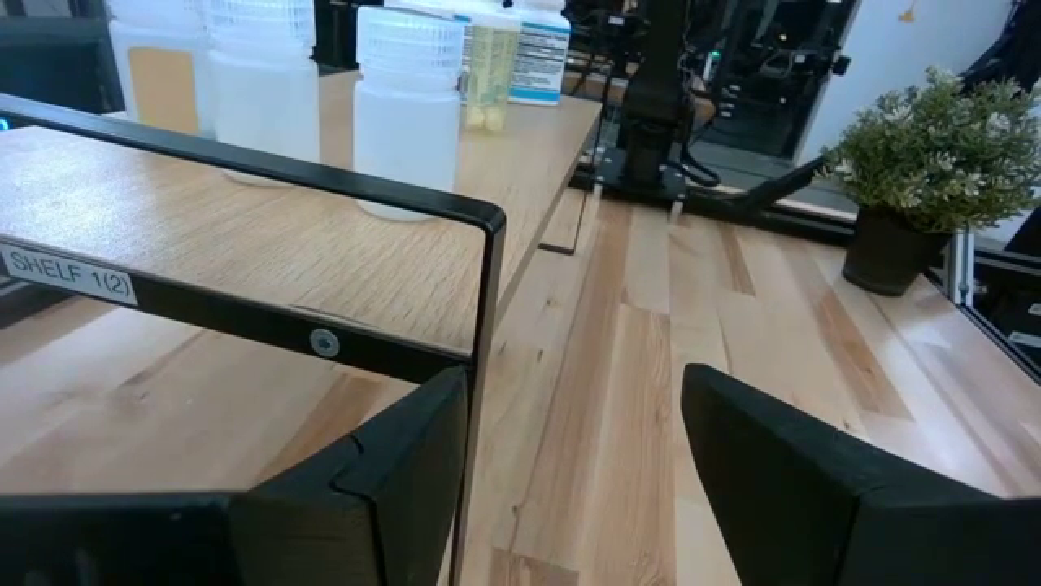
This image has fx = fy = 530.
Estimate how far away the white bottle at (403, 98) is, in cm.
16.0
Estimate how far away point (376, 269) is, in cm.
14.5
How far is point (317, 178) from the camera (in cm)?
10.4
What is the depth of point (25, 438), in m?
0.251
